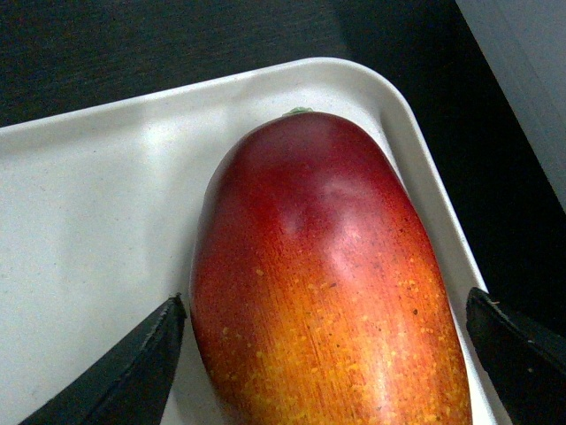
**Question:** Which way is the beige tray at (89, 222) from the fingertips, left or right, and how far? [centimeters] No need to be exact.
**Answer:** left by 8 centimetres

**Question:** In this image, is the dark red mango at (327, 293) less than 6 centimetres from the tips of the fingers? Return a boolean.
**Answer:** true

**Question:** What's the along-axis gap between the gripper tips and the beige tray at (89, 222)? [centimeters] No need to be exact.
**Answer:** 3 centimetres

